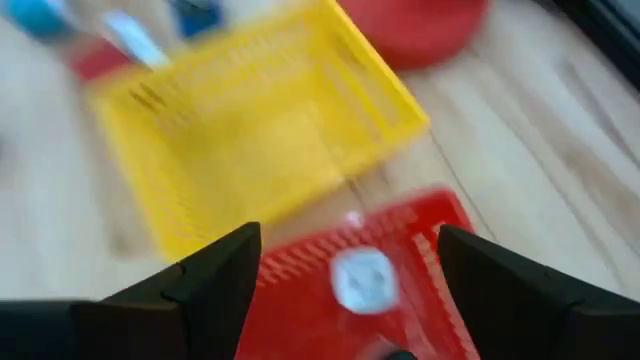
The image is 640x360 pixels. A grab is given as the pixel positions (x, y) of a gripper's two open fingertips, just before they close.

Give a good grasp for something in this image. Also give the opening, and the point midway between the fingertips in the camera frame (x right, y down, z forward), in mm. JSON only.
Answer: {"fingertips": [[368, 203], [411, 269]], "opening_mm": 44, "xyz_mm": [39, 31, 188]}

